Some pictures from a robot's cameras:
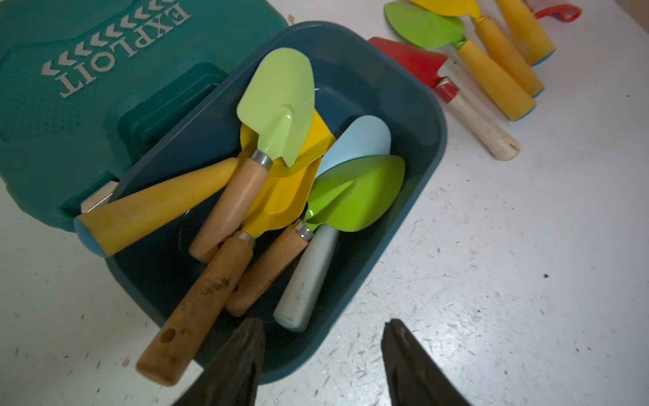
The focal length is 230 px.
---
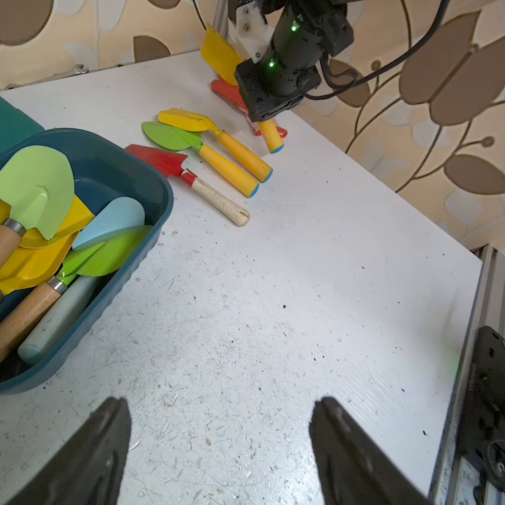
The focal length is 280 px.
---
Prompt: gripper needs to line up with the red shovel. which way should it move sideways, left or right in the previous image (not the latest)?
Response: Right.

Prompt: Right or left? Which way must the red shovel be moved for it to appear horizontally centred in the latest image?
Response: Right.

